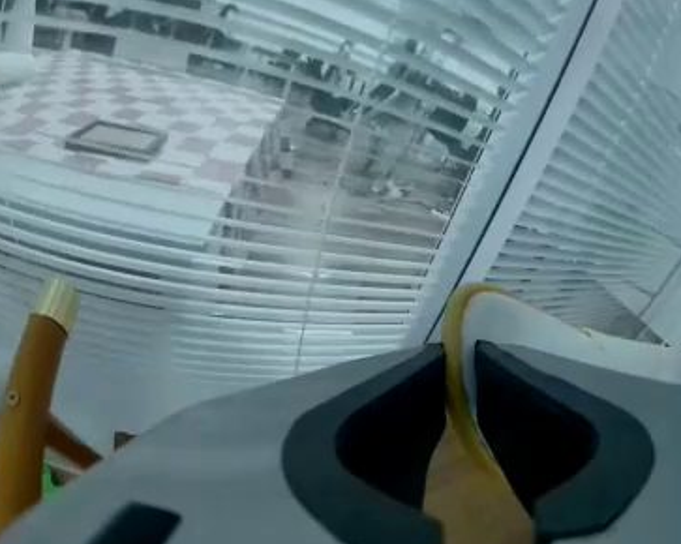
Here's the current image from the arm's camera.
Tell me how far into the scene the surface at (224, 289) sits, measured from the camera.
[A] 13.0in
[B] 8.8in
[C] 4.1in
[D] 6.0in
A

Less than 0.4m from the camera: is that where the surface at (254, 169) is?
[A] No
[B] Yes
B

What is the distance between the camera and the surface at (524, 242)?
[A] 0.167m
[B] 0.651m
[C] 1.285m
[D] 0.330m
D

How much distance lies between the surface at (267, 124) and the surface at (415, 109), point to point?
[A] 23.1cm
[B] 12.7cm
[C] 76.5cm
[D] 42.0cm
B

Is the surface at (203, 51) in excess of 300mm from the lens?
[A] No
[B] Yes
A

